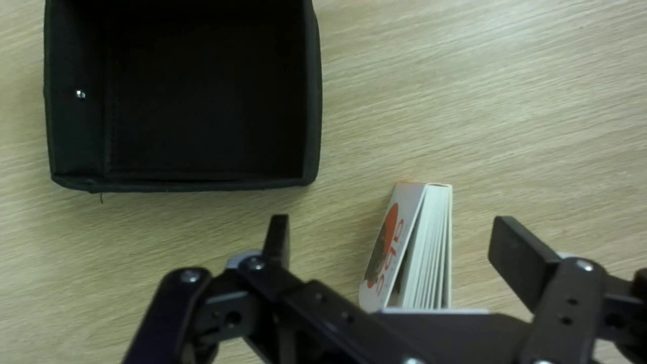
How far away does the book near (x=428, y=248) sit from the point where this was shot in mm? A rough figure will do.
The book near (x=428, y=248) is at a depth of 182 mm.

What's the distance from my viewpoint to the spot at pixel (x=49, y=304) in mm? A rough figure will do.
As far as I can tell, the spot at pixel (x=49, y=304) is 301 mm from the camera.

Is it more than 200 mm from the camera to the spot at pixel (x=287, y=91)? (Y/N)
Y.

